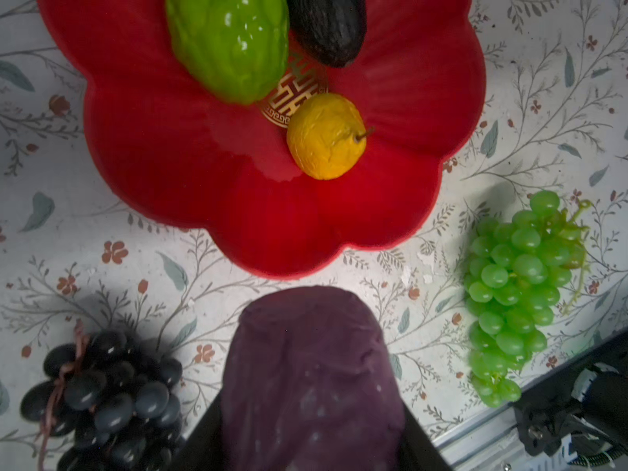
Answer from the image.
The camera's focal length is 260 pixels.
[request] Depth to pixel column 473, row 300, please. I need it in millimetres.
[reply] roughly 242 mm
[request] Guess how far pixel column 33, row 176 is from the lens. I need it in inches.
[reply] roughly 6.5 in
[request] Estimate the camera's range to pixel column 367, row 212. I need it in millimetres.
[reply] roughly 198 mm
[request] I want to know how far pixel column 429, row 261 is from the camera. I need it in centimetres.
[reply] roughly 25.1 cm
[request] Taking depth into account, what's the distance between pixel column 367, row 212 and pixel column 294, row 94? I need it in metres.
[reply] roughly 0.100 m
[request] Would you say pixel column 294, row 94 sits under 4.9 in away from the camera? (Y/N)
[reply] N
